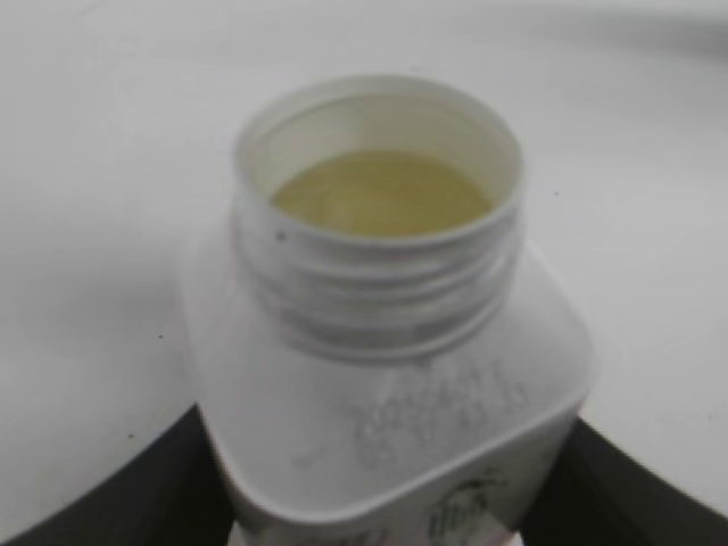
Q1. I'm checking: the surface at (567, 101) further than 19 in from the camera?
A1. no

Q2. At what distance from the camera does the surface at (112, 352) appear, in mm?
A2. approx. 166 mm

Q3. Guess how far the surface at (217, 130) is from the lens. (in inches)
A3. approx. 9.0 in

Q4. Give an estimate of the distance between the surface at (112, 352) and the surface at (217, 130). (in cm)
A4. approx. 10.3 cm

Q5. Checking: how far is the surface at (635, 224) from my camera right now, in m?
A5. approx. 0.198 m

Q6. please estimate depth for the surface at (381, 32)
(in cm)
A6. approx. 27.5 cm

